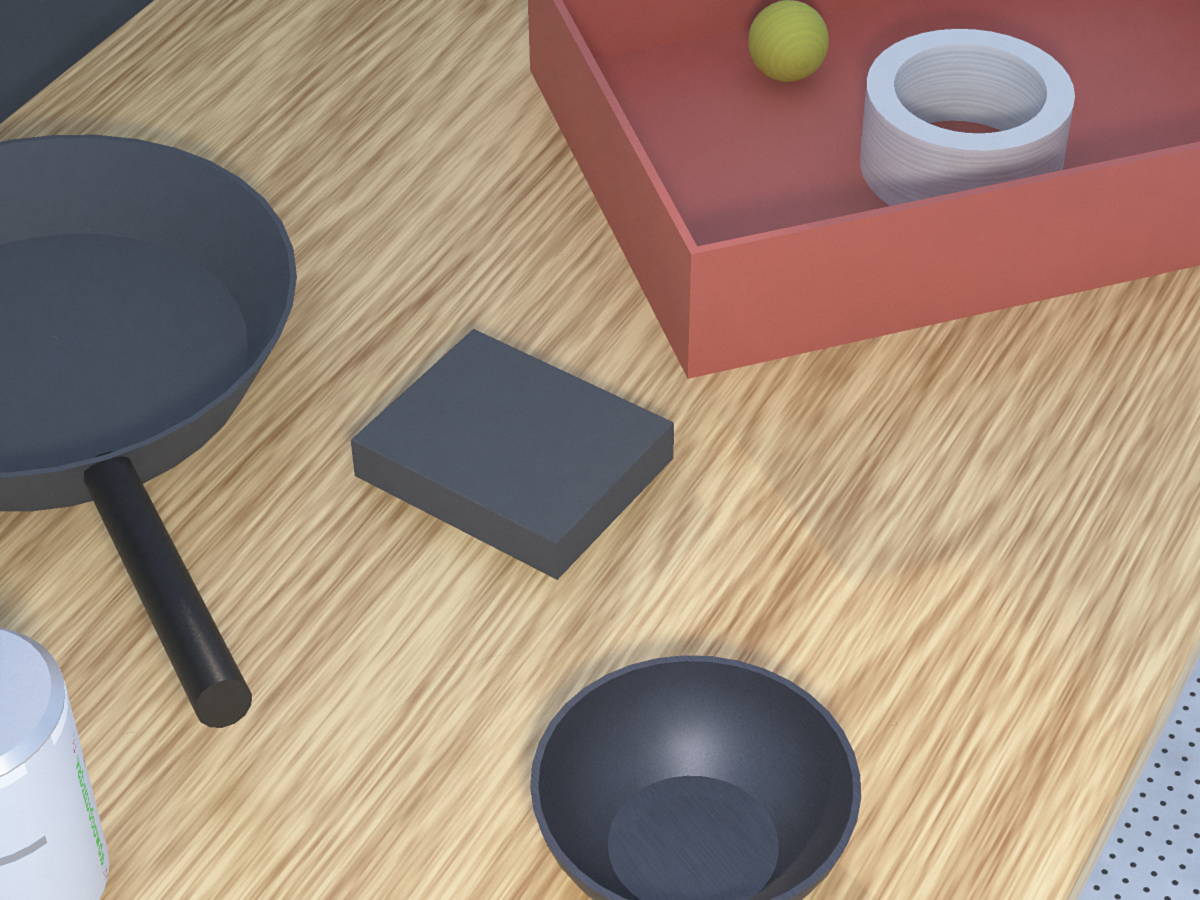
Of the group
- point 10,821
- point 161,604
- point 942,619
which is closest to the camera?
point 10,821

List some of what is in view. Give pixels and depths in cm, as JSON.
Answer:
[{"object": "box", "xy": [514, 452], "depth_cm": 101.6}, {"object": "bowl", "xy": [695, 784], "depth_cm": 91.0}]

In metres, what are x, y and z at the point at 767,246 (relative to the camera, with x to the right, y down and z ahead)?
(0.075, -0.091, 1.043)

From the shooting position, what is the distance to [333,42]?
1282 millimetres

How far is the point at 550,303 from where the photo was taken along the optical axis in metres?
1.123

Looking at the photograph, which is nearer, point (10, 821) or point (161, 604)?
point (10, 821)

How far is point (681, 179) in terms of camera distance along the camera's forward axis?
118.7cm

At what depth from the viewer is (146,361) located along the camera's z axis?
1089 mm

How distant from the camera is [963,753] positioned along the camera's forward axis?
36.46 inches

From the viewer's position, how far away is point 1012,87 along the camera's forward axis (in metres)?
1.194

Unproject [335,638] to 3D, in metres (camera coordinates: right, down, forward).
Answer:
(-0.110, 0.079, 0.971)

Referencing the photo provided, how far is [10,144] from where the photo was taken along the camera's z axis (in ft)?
3.750

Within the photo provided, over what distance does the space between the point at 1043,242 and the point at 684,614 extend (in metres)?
0.267

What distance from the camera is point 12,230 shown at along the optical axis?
3.779ft

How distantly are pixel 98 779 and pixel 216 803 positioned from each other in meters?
0.050

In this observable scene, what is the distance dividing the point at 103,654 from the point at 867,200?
0.452 meters

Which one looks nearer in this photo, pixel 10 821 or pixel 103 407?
pixel 10 821

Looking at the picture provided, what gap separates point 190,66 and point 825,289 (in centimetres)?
40.3
